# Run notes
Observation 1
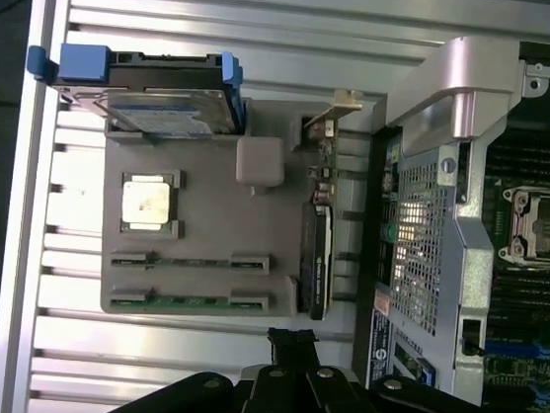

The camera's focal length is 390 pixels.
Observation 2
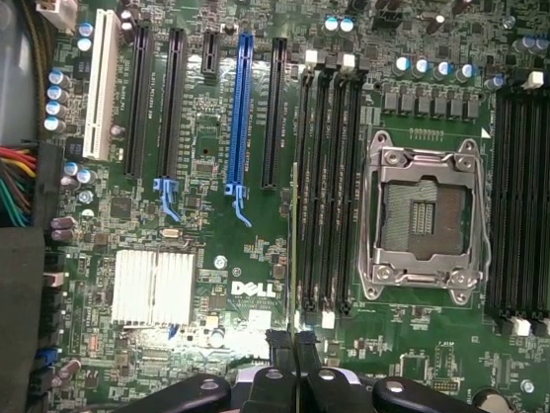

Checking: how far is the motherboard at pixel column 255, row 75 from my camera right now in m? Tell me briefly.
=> Around 0.237 meters.
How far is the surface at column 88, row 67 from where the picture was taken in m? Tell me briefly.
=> 0.227 meters, roughly.
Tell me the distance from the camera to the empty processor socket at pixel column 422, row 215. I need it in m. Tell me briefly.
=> Around 0.239 meters.
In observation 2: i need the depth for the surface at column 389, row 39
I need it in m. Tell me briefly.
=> Depth: 0.242 meters.
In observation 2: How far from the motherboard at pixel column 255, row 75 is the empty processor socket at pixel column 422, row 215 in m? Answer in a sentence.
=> The distance is about 0.134 meters.
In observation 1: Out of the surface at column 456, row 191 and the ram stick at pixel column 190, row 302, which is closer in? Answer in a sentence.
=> It looks like the surface at column 456, row 191 is nearer.
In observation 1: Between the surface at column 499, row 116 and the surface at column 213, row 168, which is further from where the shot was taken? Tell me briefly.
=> Probably the surface at column 213, row 168.
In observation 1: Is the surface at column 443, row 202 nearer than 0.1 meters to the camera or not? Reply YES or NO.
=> NO
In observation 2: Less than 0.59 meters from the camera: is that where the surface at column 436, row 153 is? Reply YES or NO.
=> YES
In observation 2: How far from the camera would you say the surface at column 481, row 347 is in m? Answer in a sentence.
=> That's 0.243 meters.
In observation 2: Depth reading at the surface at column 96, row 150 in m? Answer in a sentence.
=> That's 0.218 meters.
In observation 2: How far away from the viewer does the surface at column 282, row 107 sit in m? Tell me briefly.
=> 0.236 meters from the camera.
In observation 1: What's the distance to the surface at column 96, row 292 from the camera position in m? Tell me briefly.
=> Around 0.373 meters.
